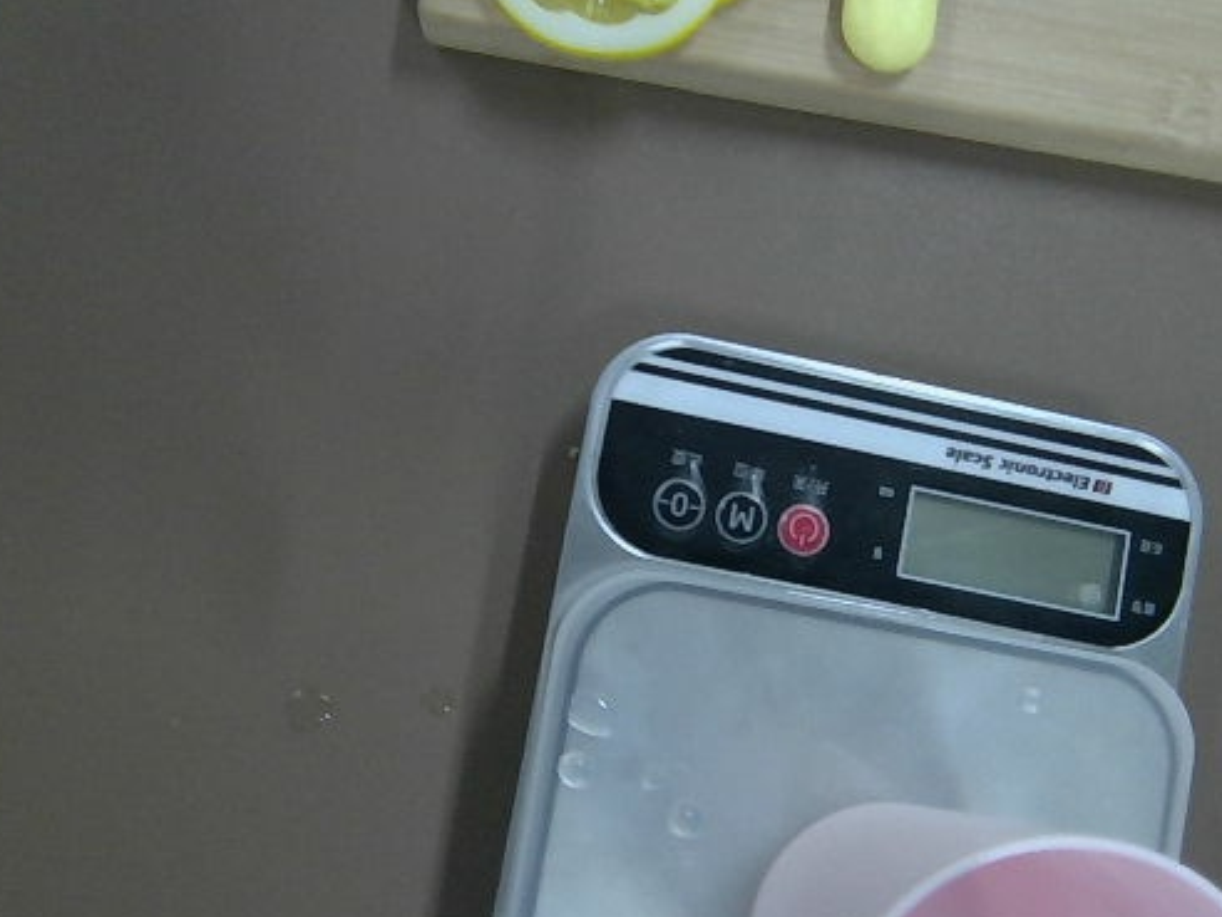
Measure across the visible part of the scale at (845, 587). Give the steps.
Actual span ≈ 14.5 cm
Opposite edges: (536, 704), (1183, 826)
Span in the image = sqrt((1183 - 536)^2 + (826 - 704)^2) = 658 px
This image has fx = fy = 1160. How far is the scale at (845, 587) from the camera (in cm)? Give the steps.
Depth = focal length * actual span / span in the image = 1160 * 14.5 / 658 = 25.6 cm
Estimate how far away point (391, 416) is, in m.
0.28
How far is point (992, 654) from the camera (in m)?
0.25
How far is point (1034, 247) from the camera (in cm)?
29.5
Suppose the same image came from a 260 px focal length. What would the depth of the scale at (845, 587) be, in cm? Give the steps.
Depth = focal length * actual span / span in the image = 260 * 14.5 / 658 = 5.7 cm
